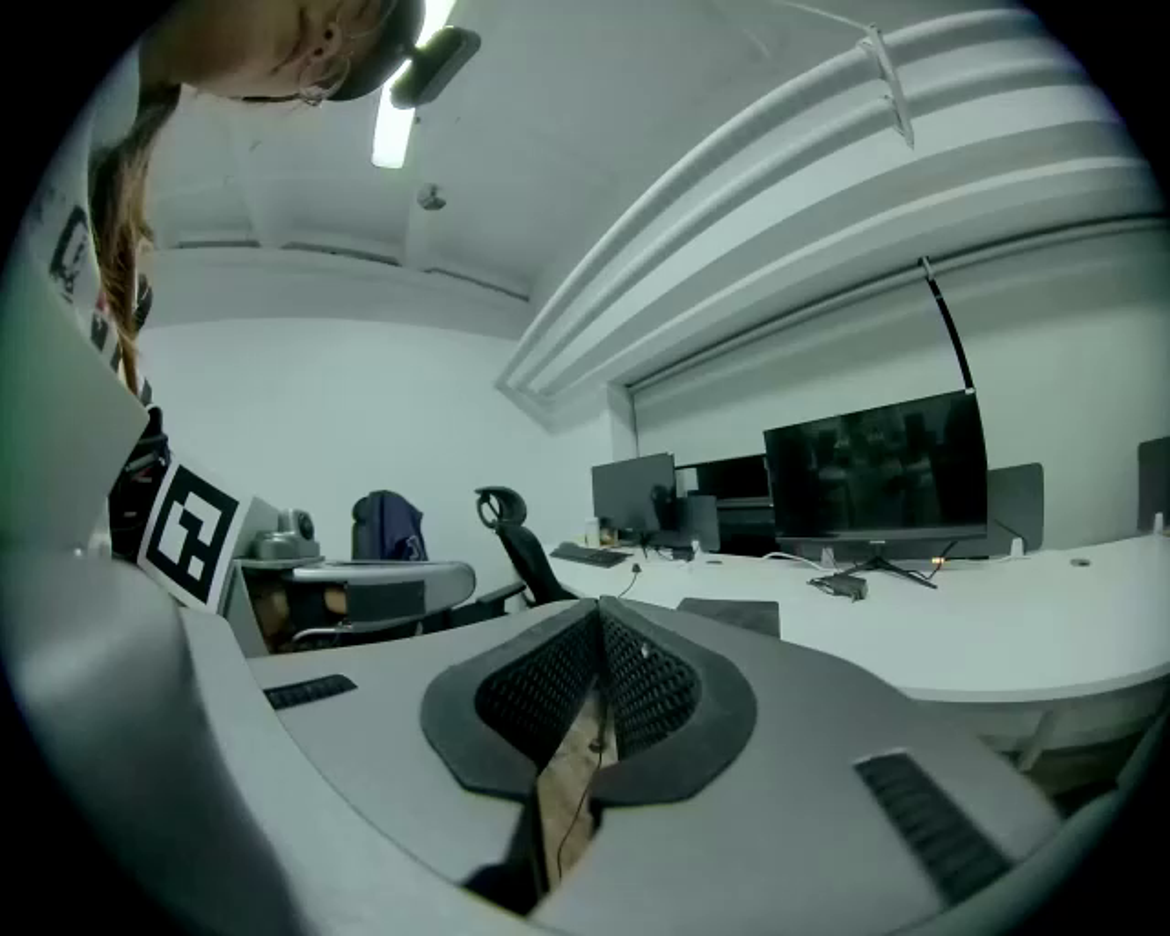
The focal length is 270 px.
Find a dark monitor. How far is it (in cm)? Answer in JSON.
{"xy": [631, 492], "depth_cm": 132.2}
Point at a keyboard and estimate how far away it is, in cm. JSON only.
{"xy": [574, 554], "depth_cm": 126.2}
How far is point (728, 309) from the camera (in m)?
1.032
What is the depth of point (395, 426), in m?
1.632
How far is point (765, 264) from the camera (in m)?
0.888
